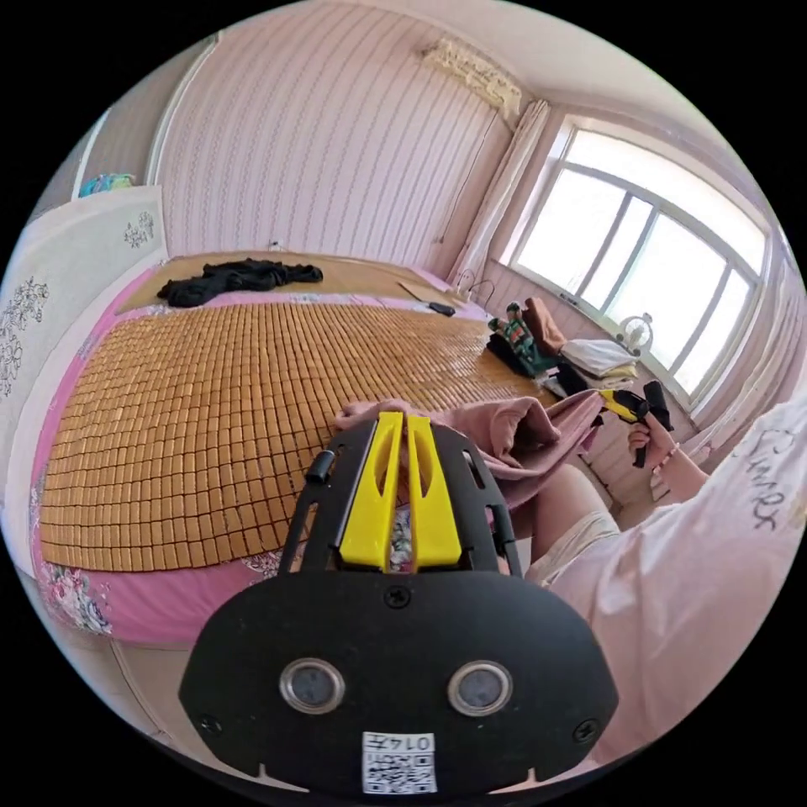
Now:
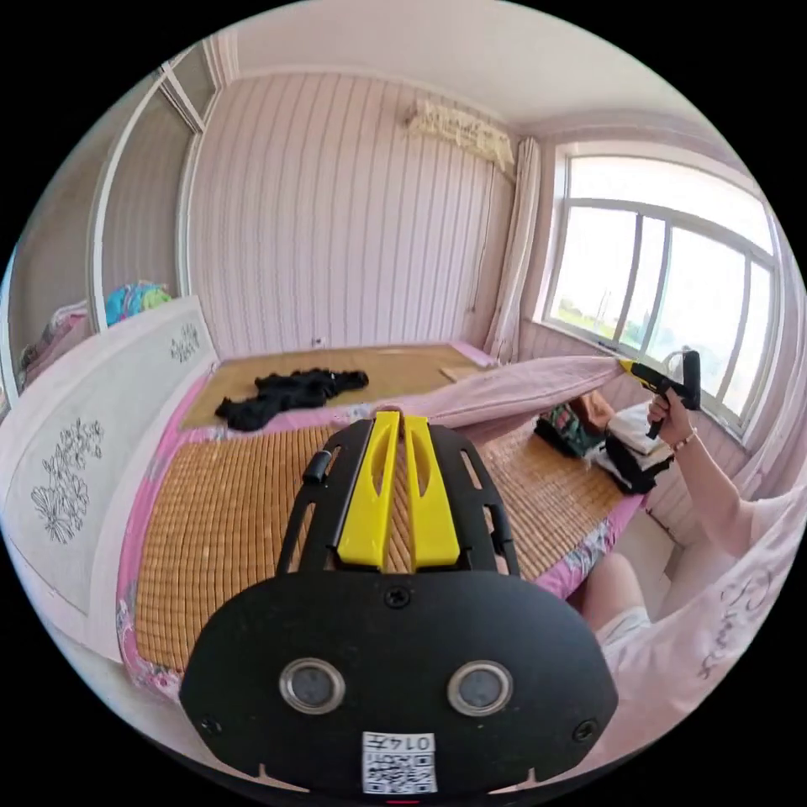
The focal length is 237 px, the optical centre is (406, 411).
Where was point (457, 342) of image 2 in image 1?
[420, 268]
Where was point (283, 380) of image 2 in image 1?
[232, 264]
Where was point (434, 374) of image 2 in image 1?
[392, 285]
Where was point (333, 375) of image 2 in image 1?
[286, 267]
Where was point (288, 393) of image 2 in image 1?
[235, 273]
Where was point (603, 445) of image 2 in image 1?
[554, 372]
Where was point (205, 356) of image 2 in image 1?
[156, 249]
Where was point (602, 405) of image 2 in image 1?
[556, 333]
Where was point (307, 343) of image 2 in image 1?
[263, 244]
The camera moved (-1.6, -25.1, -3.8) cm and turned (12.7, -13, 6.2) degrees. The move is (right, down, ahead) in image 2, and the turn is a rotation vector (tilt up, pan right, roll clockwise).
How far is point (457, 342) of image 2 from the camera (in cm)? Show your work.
Same point in image 1: (420, 268)
Lens distortion: too large to triangulate
Depth by eye ≈ 235.3 cm
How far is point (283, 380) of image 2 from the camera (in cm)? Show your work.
Same point in image 1: (232, 264)
Lens distortion: too large to triangulate
Depth by eye ≈ 122.8 cm
